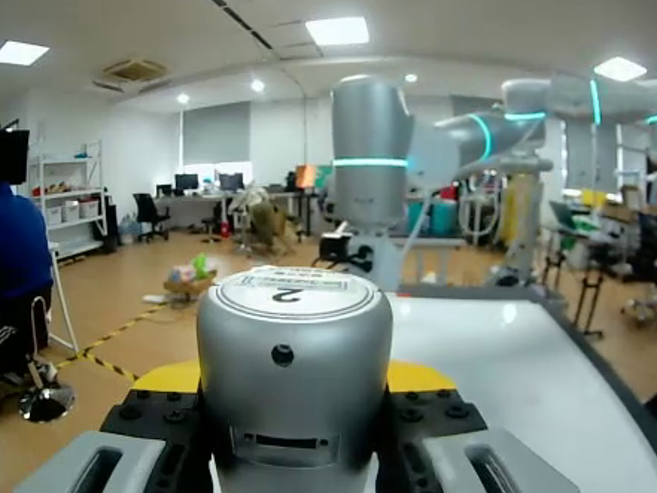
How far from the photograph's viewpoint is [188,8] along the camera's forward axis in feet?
6.46

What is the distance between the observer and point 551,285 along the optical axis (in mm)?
2365

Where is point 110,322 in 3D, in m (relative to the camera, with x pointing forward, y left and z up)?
(1.978, 1.664, -0.624)

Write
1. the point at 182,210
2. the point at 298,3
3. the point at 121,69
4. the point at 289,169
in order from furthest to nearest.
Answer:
the point at 182,210 → the point at 289,169 → the point at 121,69 → the point at 298,3

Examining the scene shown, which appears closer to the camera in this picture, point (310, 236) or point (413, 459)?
point (413, 459)

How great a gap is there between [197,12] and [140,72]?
178.9cm

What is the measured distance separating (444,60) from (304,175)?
9.019ft

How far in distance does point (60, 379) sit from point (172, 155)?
16.681 ft

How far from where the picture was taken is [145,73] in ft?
10.82

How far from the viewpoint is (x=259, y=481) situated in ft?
0.22

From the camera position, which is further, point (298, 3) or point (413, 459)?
point (298, 3)

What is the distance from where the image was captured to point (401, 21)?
2534 millimetres

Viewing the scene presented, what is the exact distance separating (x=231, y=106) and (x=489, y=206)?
4.57 metres

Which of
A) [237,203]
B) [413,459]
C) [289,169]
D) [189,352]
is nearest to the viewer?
[413,459]

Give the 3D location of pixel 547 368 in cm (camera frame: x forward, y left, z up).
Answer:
(41.0, -37.4, -21.0)

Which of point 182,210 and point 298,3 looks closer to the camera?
point 298,3

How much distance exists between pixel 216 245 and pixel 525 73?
5.21m

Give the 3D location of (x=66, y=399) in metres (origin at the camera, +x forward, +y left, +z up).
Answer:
(1.053, 1.309, -0.830)

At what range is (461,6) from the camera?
2.06 m

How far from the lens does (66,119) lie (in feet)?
10.45

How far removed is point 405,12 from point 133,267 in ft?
13.62

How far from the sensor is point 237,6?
2.11 metres

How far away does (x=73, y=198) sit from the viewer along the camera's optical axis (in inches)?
137.34
